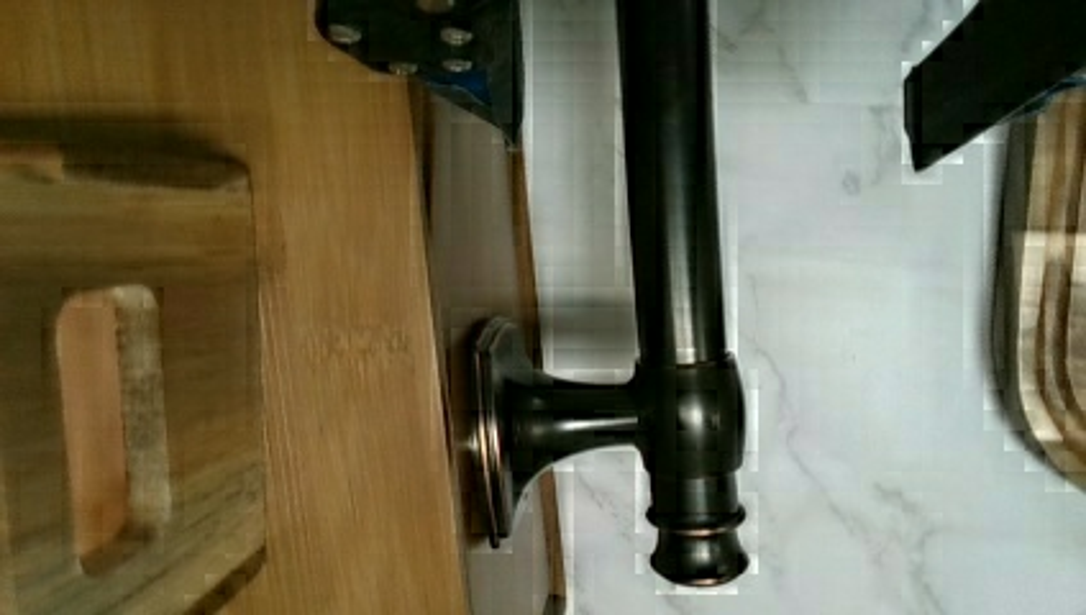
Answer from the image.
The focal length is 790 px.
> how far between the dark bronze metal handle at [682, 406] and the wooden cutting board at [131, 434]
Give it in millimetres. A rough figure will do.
115 mm.
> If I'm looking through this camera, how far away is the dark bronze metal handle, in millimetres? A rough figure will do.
187 mm.
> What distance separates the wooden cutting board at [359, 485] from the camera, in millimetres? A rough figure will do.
154 mm.
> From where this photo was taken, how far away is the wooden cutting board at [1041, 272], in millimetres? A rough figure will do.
238 mm.
